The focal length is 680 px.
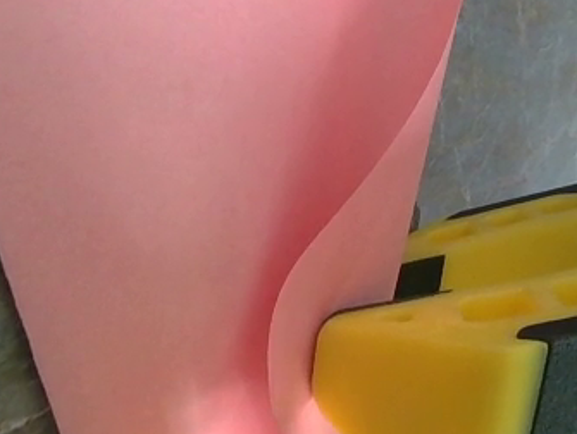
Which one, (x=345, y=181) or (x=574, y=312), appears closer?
(x=574, y=312)

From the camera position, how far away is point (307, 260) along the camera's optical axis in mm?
109

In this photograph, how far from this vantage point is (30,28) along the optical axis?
7.6cm

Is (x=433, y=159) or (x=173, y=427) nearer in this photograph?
(x=173, y=427)

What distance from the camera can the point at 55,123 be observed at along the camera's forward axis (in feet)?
0.26

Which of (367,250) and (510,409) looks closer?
(510,409)

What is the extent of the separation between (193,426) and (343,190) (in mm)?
45

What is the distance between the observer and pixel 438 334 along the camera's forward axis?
0.09m

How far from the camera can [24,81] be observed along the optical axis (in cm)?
7.7

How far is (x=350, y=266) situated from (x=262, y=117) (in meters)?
0.03

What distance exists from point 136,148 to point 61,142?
0.01m

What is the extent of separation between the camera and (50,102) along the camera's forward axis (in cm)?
7.9

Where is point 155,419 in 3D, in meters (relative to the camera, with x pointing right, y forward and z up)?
(-0.019, 0.099, -0.029)

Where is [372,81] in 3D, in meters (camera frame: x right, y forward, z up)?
(0.015, 0.117, 0.023)

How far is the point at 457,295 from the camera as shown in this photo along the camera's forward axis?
104mm

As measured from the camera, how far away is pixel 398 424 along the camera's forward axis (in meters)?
0.10

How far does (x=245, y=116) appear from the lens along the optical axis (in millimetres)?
100

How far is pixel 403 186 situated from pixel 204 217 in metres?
0.04

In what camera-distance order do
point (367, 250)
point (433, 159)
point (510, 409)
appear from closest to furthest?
1. point (510, 409)
2. point (367, 250)
3. point (433, 159)

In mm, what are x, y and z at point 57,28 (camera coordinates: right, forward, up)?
(-26, 78, 21)

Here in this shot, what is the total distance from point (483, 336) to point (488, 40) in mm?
97

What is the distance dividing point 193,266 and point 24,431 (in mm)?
30

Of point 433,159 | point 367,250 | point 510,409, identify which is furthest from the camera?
point 433,159
